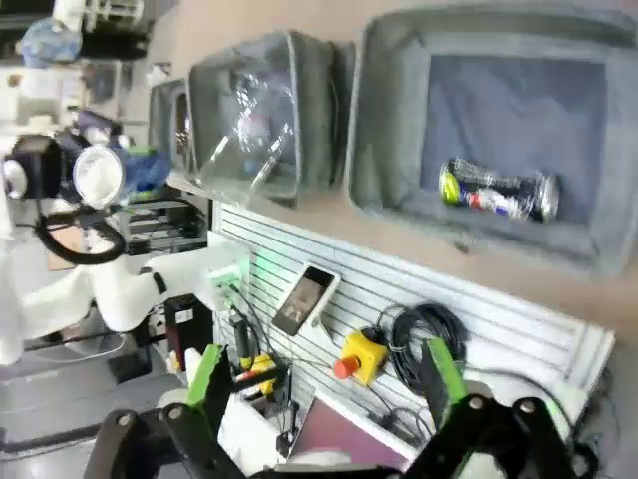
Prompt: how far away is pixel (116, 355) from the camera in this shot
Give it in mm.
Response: Roughly 2762 mm.

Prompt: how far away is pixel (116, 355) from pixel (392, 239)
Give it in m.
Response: Roughly 3.155 m.

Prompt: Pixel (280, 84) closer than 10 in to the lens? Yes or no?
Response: No.

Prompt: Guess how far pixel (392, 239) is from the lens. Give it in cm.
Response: Roughly 45.0 cm.

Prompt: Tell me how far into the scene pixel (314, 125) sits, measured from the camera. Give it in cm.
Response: Roughly 42.7 cm.

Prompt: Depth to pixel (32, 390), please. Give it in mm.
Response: Roughly 2809 mm.

